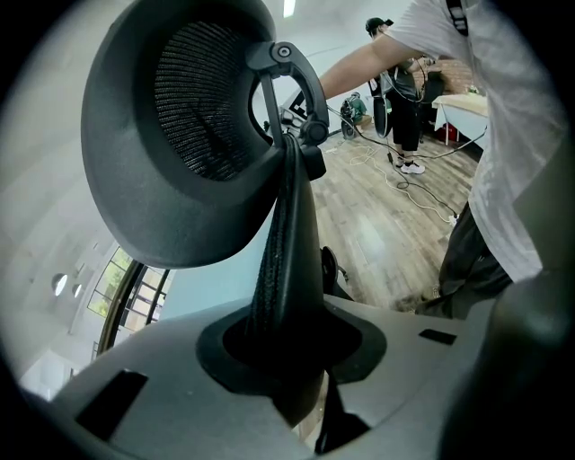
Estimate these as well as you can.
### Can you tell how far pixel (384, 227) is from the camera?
1.13 m

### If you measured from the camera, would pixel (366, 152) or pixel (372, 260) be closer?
pixel (372, 260)

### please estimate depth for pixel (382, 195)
1.37 m

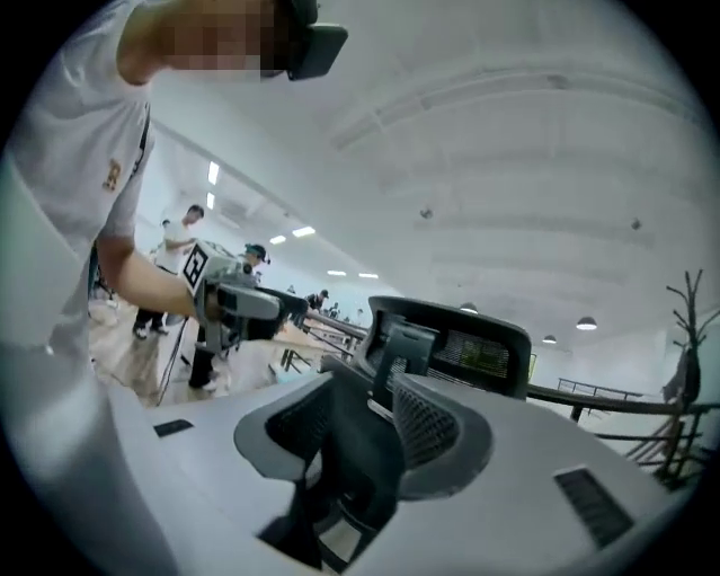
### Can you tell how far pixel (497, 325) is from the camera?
0.18 m

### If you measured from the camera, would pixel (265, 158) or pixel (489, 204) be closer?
pixel (265, 158)

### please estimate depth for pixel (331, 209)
2.60 m

